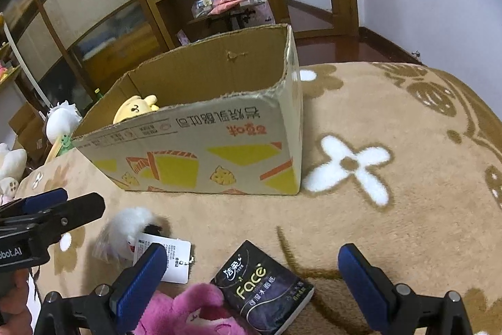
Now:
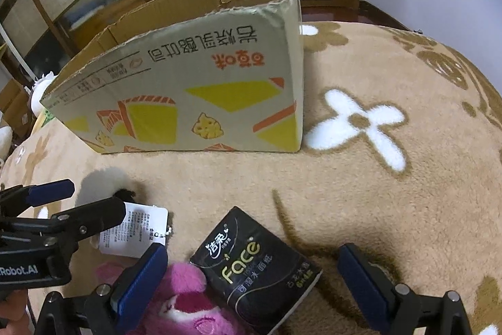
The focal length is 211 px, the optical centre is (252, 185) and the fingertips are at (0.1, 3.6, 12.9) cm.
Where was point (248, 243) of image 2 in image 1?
[256, 268]
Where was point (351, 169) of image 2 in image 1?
[341, 206]
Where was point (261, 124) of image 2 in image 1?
[266, 174]
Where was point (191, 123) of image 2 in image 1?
[209, 173]
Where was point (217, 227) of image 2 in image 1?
[233, 256]
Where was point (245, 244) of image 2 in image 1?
[255, 269]
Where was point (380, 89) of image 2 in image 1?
[369, 131]
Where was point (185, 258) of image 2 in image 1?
[206, 281]
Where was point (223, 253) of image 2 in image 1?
[237, 276]
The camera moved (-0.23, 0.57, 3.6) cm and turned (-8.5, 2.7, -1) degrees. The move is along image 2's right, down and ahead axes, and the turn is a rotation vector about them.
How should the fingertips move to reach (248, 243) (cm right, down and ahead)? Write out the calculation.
In image 1: (256, 268)
Lens distortion: small
With the camera's turn undone = (256, 268) rotated by (8.5, -2.7, 1) degrees = (245, 234)
Parallax in y = 234 − 243 = -9 px, too small to triangulate
Depth by eye ≈ 11.0 cm
Right of the camera = (x − centre x) × depth ÷ focal length = (248 − 252) × 11.0 ÷ 211 = -0.2 cm
Down from the camera = (y − centre y) × depth ÷ focal length = (243 − 185) × 11.0 ÷ 211 = 3.0 cm
From the fingertips = (right, down, depth) − fingertips = (-0.2, 3.0, 11.0) − (0.1, 3.6, 12.9) = (-0.3, -0.6, -1.9) cm
Is that point where the fingertips would close? maybe
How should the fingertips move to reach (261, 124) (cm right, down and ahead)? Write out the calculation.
In image 1: (266, 174)
Lens distortion: too large to triangulate
Depth by eye ≈ 13.1 cm
Right of the camera = (x − centre x) × depth ÷ focal length = (261 − 252) × 13.1 ÷ 211 = 0.6 cm
Down from the camera = (y − centre y) × depth ÷ focal length = (124 − 185) × 13.1 ÷ 211 = -3.8 cm
From the fingertips = (right, down, depth) − fingertips = (0.6, -3.8, 13.1) − (0.1, 3.6, 12.9) = (0.5, -7.4, 0.2) cm
Is that point where the fingertips would close? no
